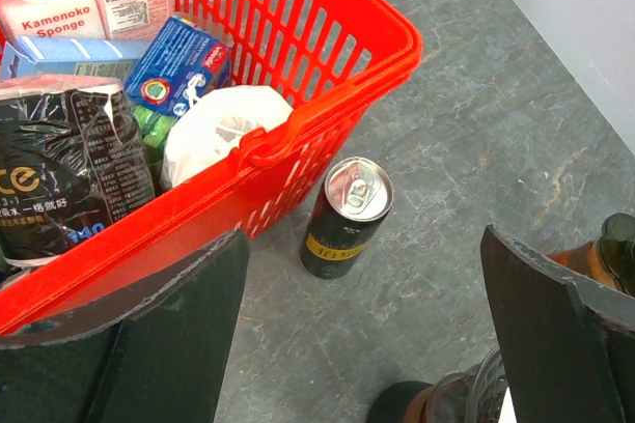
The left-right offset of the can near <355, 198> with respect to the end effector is 9 mm left.
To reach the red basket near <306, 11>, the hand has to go left.
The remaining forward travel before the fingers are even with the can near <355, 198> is 126 mm.
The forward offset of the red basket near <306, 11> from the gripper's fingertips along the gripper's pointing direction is 256 mm.
